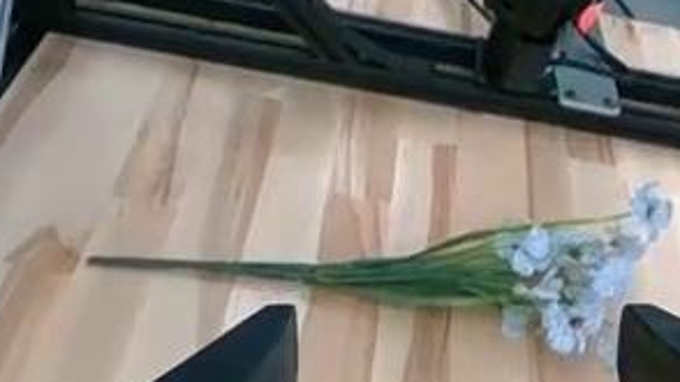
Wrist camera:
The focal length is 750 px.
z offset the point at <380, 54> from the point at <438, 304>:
139 mm
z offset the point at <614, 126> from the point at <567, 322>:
166 mm
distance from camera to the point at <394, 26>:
631 mm
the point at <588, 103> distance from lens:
581 mm
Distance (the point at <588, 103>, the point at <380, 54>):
169 mm
